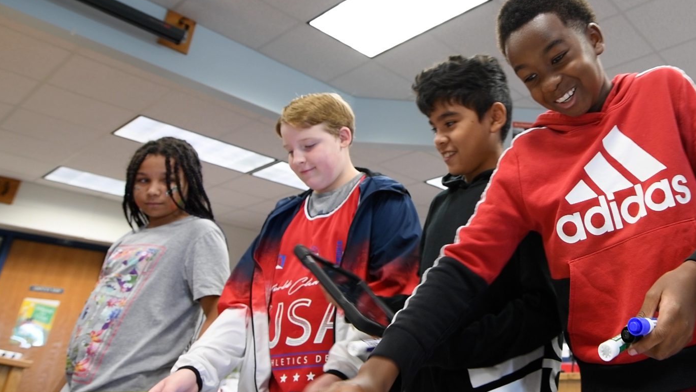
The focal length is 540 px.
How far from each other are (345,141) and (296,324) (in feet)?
1.56

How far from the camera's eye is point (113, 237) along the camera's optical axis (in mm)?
6247

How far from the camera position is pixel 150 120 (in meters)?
4.30

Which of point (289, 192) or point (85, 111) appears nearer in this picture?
point (85, 111)

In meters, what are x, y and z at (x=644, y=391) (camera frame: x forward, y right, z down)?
(0.61, 0.35, 0.23)

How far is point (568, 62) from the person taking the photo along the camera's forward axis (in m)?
0.83

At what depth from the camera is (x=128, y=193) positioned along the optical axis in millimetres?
1516

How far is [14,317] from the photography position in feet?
18.9

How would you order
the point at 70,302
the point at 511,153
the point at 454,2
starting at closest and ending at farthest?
the point at 511,153, the point at 454,2, the point at 70,302

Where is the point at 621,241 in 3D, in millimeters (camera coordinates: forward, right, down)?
(680, 357, 60)

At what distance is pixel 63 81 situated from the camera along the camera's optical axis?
150 inches

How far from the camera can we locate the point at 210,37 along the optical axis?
3.38 m

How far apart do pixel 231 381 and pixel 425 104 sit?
2857 mm

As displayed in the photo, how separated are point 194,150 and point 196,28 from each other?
6.71 feet

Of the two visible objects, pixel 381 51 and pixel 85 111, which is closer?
pixel 381 51

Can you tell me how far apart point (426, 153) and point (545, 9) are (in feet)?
11.8

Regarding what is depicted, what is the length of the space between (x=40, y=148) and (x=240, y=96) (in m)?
2.61

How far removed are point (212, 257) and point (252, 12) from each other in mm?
2186

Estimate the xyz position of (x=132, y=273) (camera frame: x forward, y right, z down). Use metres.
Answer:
(1.34, -0.53, 0.19)

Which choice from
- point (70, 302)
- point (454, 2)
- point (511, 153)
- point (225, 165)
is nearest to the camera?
point (511, 153)

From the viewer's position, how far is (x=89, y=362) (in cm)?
123

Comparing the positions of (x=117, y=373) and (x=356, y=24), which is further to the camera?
(x=356, y=24)

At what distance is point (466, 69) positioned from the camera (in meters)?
1.14
